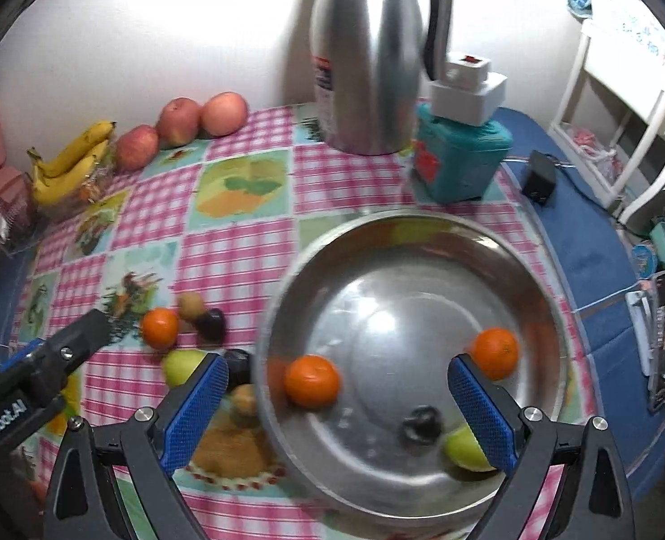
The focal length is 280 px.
Prompt: Measure how far the dark plum at pixel [422, 424] and the spot at [320, 444] are from each other.
A. 3.3 cm
B. 7.1 cm
C. 15.2 cm
D. 32.6 cm
Response: B.

Prompt: I'd like to know the distance between the green fruit at pixel [465, 451] and the spot at [104, 272].
A. 40.3 cm
B. 68.8 cm
Response: A.

Prompt: Is the dark plum at pixel [422, 424] farther from the camera than the spot at [541, 143]?
A. No
B. Yes
Response: A.

Prompt: The spot at [253, 501] from the spot at [552, 358], distance?
A. 16.0 cm
B. 25.6 cm
C. 10.0 cm
D. 40.9 cm
Response: B.

